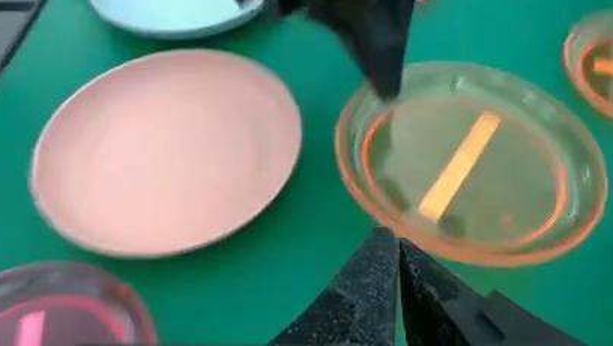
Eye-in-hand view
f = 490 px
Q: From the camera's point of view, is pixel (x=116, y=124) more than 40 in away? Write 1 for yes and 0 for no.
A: 0
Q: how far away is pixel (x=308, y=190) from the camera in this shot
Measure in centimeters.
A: 35.7
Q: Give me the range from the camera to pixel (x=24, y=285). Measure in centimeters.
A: 31.7
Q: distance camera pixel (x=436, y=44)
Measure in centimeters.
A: 44.1
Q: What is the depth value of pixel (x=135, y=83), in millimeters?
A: 409
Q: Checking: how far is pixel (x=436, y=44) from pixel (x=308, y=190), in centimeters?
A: 19.5
